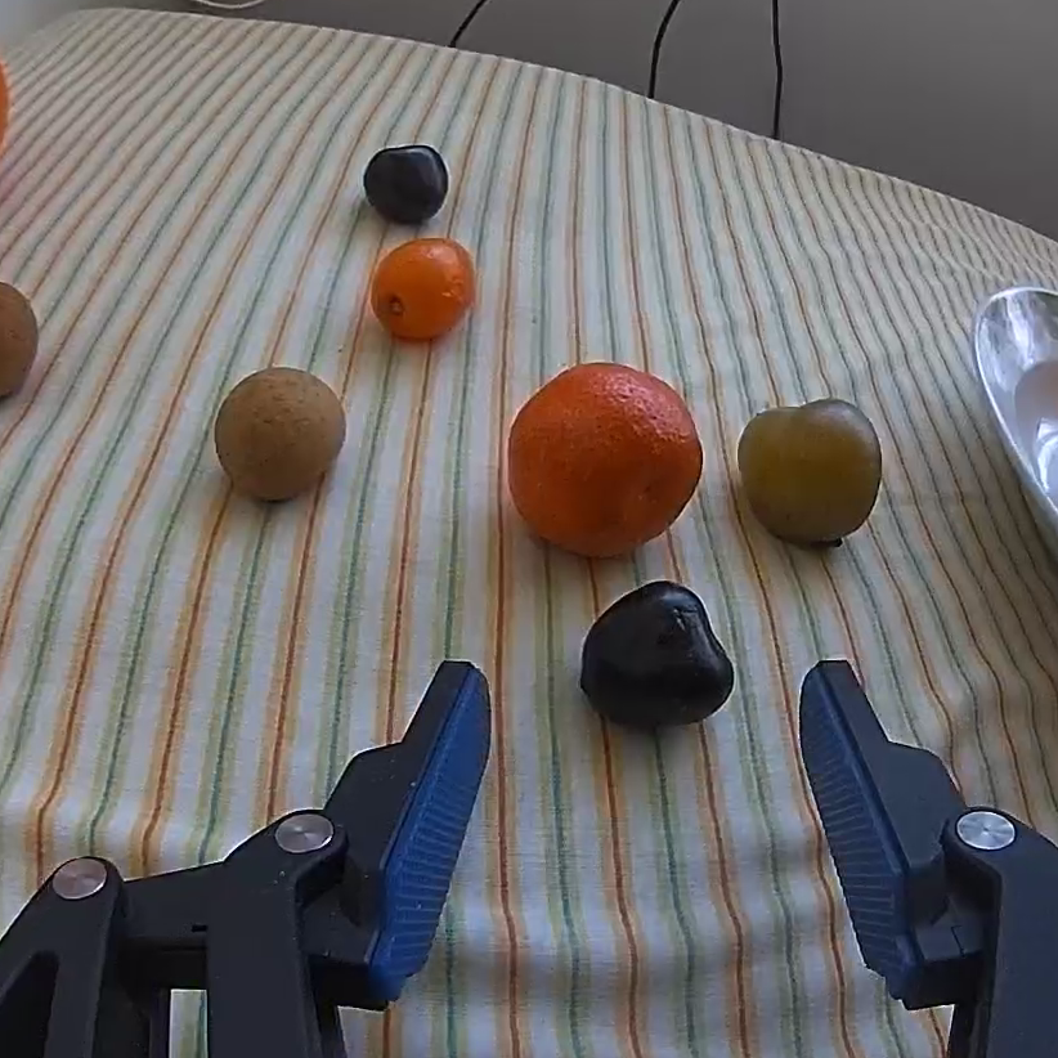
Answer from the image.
Question: Which of these is tinier in real life, the small black fruit at (657, 654) or the greenish-brown fruit at (811, 471)?
Answer: small black fruit

Question: Tell me which way the greenish-brown fruit at (811, 471) should move sideways to be centred in the frame.
Answer: left

Question: Which is it in the photo: is the tan round fruit at (279, 433) up or down from the small black fruit at (657, 654)?
Answer: up

Question: To get the mandarin over to the small orange kumquat-like fruit at (421, 288), would it have to go right or left in the image?
Answer: left

Question: Which way, up or down in the image, would the small orange kumquat-like fruit at (421, 288) have to slide to end up at the small black fruit at (657, 654)?
Answer: down

Question: right or left: where does the small black fruit at (657, 654) have to go to get to the tan round fruit at (279, 433)?
Answer: left

Question: Up or down in the image: which way must the small black fruit at (657, 654) move to reach the greenish-brown fruit at (811, 471)?
Answer: up

Question: Within the camera frame, is the small black fruit at (657, 654) situated up or down from the mandarin?
Answer: down

